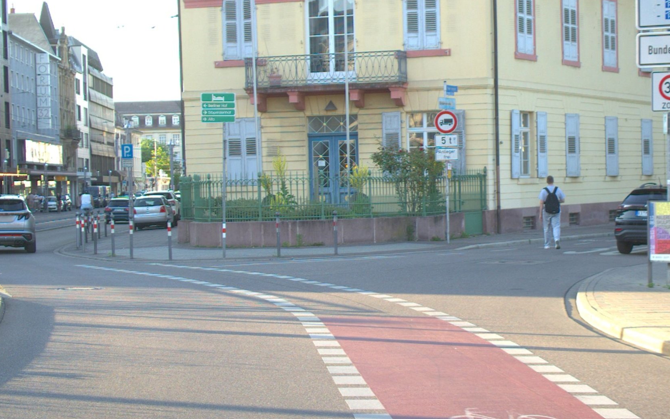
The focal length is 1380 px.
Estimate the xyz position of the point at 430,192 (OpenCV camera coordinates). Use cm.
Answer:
(279, -49, 4054)

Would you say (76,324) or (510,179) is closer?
(76,324)

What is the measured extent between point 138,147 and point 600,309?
40.4 metres

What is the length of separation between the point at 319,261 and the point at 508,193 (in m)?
10.3

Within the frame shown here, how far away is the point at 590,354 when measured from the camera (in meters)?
14.3

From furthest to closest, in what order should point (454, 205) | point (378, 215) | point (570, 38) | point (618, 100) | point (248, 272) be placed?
point (618, 100) > point (570, 38) > point (454, 205) > point (378, 215) > point (248, 272)

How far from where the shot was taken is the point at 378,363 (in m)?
13.3

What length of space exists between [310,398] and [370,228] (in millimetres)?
23971

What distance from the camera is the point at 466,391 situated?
11.4 m

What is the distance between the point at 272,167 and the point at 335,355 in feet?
82.2

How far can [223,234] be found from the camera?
35.2 m

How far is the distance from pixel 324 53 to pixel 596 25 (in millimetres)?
10085

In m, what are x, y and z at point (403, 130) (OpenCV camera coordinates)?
(2.00, -2.29, 40.69)

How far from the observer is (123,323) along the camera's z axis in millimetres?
16923

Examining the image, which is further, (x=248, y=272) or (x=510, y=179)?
(x=510, y=179)

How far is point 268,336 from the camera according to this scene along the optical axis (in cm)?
1572

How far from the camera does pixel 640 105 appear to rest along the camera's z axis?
161 ft

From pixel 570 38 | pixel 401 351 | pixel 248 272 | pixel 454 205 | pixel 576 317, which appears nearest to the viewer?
pixel 401 351

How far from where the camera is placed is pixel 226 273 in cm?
2799

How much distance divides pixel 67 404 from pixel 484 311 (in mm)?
9379

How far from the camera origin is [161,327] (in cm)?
1650

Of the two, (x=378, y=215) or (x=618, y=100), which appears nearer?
(x=378, y=215)

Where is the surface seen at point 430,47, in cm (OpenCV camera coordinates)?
(279, -472, 4044)
